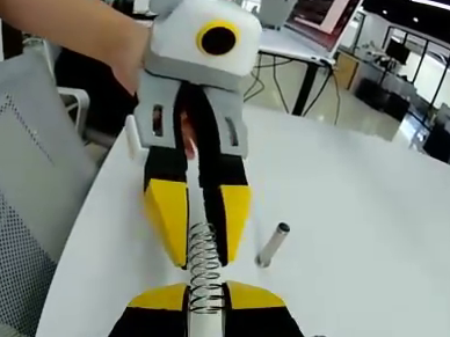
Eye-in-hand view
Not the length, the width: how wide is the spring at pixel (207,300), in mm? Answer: About 16 mm
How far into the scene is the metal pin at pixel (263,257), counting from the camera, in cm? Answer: About 22.5 cm
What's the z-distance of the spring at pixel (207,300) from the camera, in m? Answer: About 0.115 m
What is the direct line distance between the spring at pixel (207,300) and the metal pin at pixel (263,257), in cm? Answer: About 12.6 cm
